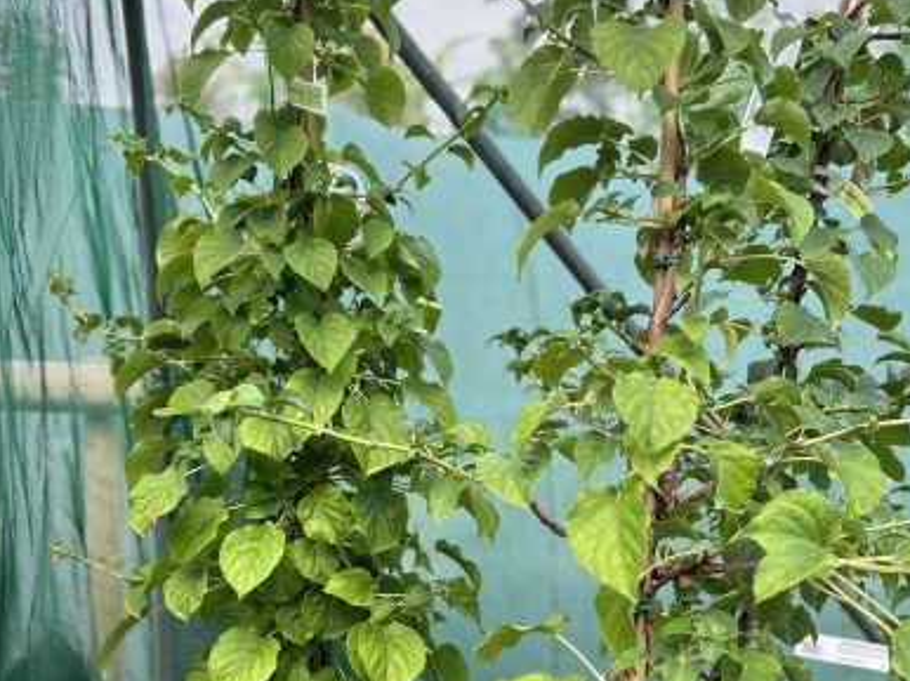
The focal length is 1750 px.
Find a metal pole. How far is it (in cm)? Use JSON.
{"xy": [522, 196], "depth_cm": 243.1}
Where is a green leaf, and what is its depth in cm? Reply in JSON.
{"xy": [611, 536], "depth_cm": 152.8}
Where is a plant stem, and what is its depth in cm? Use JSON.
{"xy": [651, 340], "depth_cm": 172.1}
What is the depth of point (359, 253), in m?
1.906
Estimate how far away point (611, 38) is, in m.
1.572
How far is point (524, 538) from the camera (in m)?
2.796
